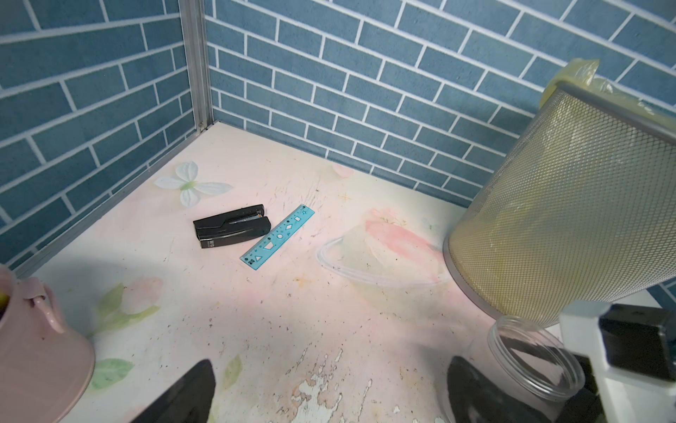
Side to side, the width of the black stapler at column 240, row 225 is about 4.5 cm.
